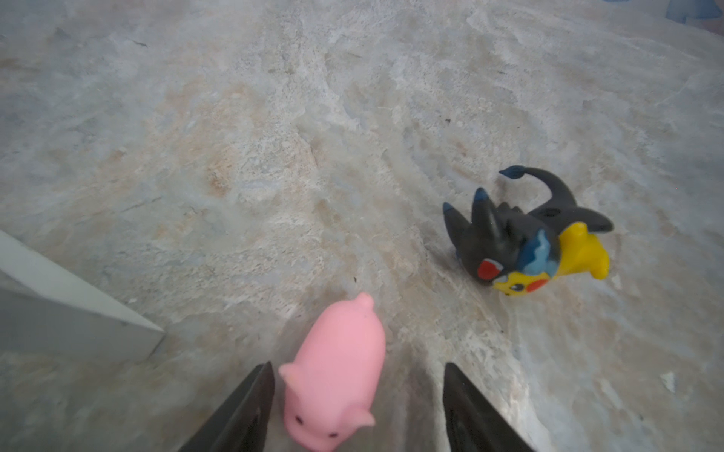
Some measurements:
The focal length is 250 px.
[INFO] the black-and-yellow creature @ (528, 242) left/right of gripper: right
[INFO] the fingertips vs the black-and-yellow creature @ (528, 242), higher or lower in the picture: lower
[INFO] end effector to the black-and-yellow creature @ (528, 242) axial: 1.8 cm
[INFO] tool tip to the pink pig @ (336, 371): 1.4 cm
